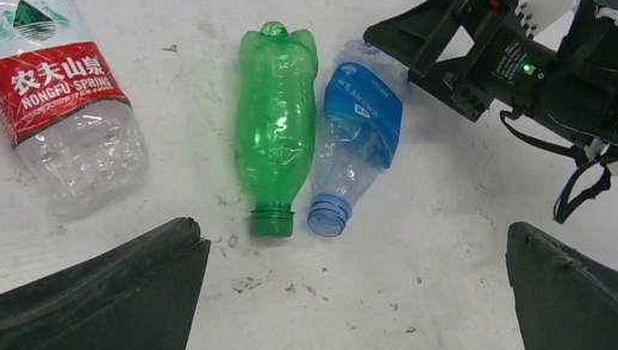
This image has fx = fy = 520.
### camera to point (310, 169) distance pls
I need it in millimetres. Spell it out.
three hundred ninety-seven millimetres

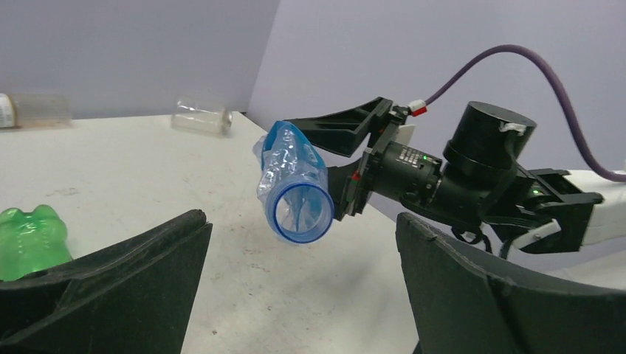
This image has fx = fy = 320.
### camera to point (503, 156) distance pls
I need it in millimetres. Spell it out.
two hundred sixty-seven millimetres

